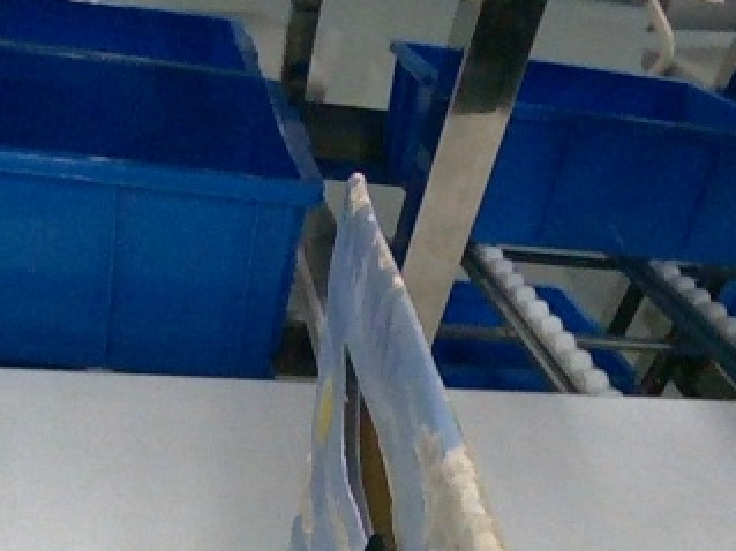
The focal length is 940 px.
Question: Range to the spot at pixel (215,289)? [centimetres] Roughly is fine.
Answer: about 68 cm

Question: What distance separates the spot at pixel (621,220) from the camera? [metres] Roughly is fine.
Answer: about 1.12 m

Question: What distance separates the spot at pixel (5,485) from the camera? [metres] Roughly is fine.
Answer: about 0.53 m

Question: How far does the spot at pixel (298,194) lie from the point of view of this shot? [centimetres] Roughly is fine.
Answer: about 66 cm

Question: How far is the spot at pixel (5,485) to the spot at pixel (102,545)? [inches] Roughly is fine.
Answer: about 3 in

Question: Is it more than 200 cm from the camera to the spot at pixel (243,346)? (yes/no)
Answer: no

